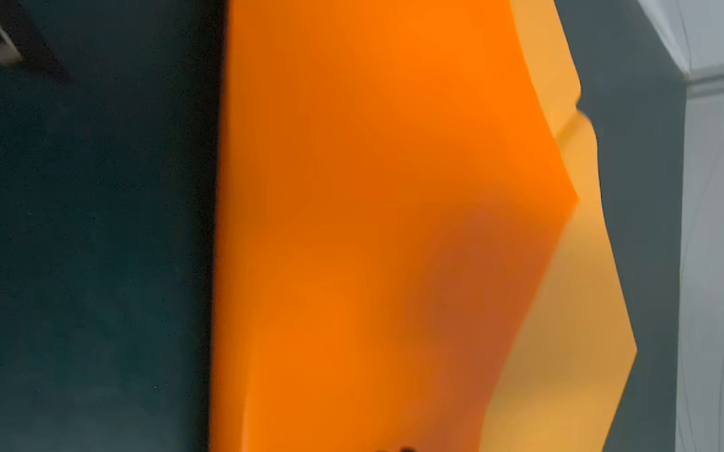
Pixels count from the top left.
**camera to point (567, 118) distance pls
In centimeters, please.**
36.2 centimeters.

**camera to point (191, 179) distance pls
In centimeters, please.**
16.6 centimeters.

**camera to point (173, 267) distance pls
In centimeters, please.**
16.2 centimeters.

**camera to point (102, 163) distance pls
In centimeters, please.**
14.8 centimeters.

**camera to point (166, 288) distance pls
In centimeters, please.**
16.1 centimeters.

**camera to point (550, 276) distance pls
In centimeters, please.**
33.6 centimeters.

